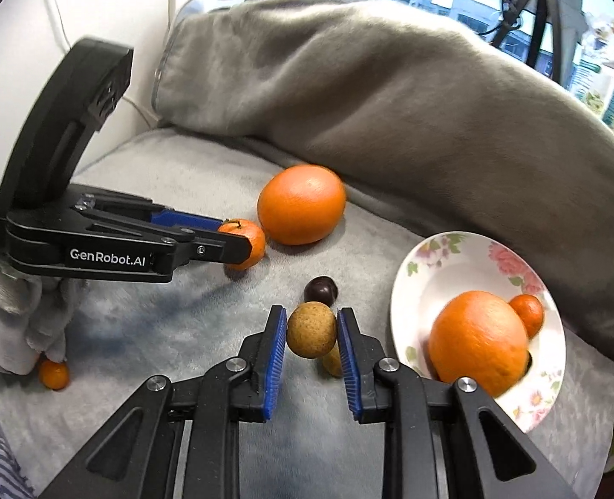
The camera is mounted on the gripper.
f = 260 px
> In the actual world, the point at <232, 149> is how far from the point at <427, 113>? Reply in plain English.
242mm
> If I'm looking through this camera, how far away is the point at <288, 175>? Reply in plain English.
Estimated at 197mm.
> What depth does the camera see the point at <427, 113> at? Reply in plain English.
Maybe 171mm.
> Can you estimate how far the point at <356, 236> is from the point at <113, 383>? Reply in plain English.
roughly 232mm
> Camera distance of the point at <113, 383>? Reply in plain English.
Looks like 124mm.
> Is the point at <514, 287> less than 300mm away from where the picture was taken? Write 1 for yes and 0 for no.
1
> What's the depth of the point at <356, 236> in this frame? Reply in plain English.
Depth: 235mm.
